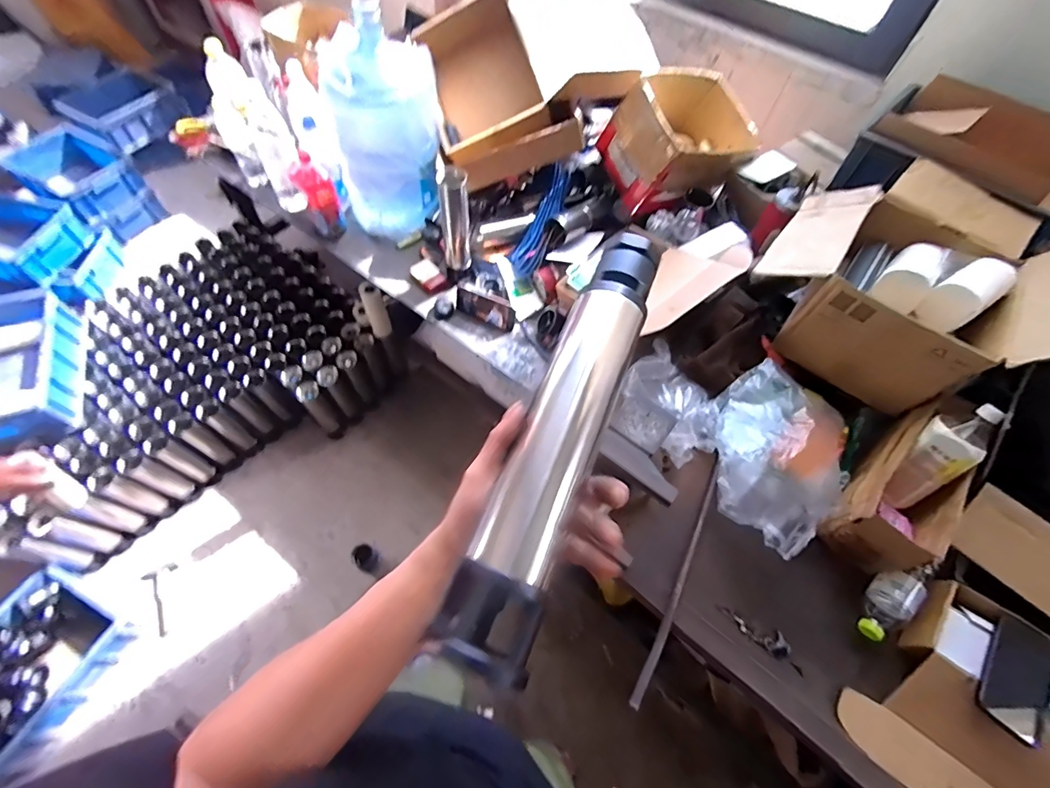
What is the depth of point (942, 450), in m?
0.709
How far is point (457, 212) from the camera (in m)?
1.053
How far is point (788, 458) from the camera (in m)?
0.739
